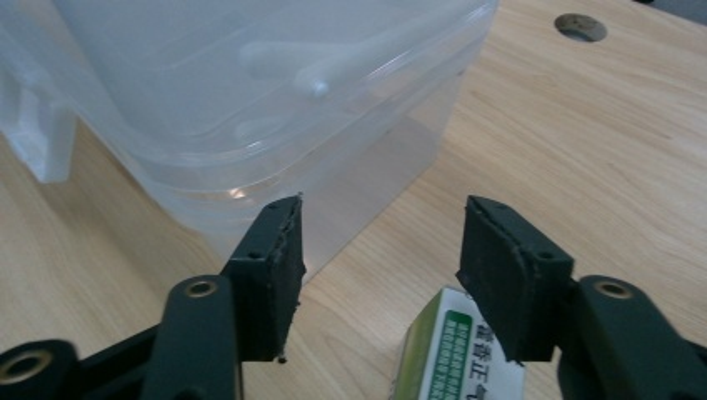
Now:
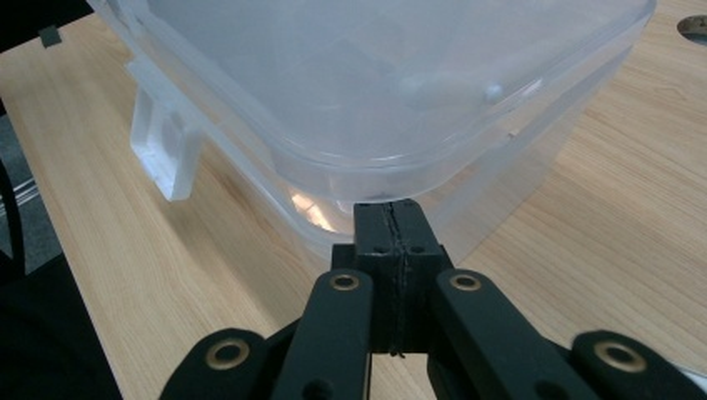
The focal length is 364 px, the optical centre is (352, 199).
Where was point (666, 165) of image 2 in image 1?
[538, 143]
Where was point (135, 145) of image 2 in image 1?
[4, 124]
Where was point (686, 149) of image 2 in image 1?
[554, 128]
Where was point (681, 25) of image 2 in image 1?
[558, 22]
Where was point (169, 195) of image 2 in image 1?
[42, 178]
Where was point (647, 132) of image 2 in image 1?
[525, 114]
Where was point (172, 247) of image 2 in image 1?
[59, 235]
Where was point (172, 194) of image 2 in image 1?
[45, 176]
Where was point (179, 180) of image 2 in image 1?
[51, 162]
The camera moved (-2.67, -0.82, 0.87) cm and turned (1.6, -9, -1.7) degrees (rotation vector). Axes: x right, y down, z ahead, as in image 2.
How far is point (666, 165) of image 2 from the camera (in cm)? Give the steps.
Match in image 1: (538, 143)
Lens distortion: small
With the camera's turn undone = (538, 143) rotated by (-1.6, 9, 1.7) degrees = (618, 155)
Shift in x = 618 - 666 = -48 px
Pixels from centre = 618 - 352 = 266 px
Depth = (focal length * move right - pixels from centre * move ahead) / shift = (364 * (-2.67) - 266 * 0.87) / (-48) = (-971.88 - 231.42) / (-48) = -1203.3 / (-48) = 25.1 cm
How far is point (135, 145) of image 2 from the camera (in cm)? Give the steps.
Match in image 1: (4, 124)
Lens distortion: small
With the camera's turn undone = (4, 124) rotated by (-1.6, 9, 1.7) degrees = (103, 135)
Shift in x = 103 - 135 = -32 px
Pixels from centre = 103 - 352 = -249 px
Depth = (focal length * move right - pixels from centre * move ahead) / shift = (364 * (-2.67) - (-249) * 0.87) / (-32) = (-971.88 - (-216.63)) / (-32) = -755.25 / (-32) = 23.6 cm
